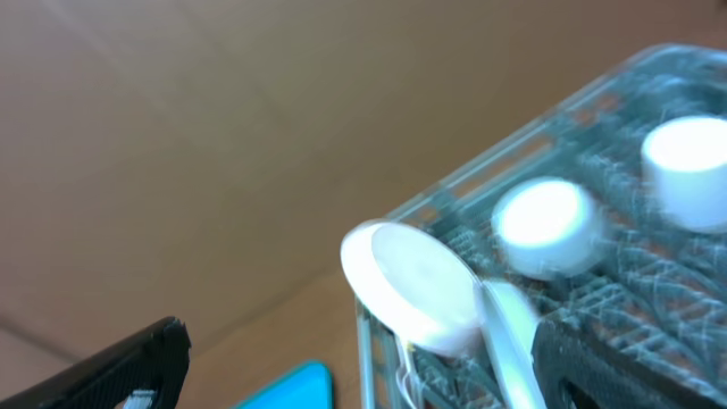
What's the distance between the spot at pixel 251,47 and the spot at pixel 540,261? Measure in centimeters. Roughly 50.5 cm in a straight line.
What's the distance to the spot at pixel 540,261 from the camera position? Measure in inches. Its depth is about 15.4 in.
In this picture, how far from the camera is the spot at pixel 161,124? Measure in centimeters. Its depth is about 62.3 cm.
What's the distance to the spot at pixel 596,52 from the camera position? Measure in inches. About 23.7 in.
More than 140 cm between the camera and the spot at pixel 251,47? no
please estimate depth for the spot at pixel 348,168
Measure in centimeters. The depth is 68.4 cm.
